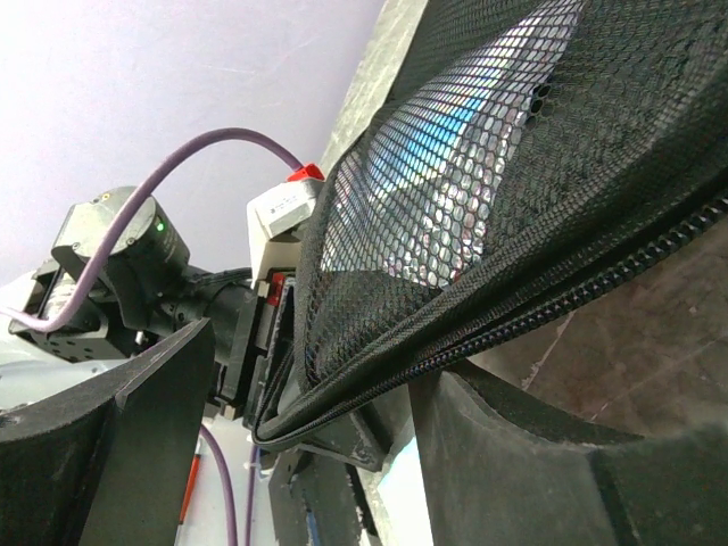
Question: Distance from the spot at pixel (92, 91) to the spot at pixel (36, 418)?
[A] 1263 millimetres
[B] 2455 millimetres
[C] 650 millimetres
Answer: C

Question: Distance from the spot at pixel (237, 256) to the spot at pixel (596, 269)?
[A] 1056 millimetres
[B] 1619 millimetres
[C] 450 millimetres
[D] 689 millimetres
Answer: D

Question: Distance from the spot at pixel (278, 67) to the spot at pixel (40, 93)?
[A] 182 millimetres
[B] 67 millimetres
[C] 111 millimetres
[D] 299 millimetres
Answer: D

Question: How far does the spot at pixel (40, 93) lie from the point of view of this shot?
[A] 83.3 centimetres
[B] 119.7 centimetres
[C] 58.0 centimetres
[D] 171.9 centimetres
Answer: C

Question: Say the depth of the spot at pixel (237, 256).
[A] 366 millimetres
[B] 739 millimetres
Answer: B

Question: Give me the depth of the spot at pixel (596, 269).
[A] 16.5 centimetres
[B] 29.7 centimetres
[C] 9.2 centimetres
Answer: C

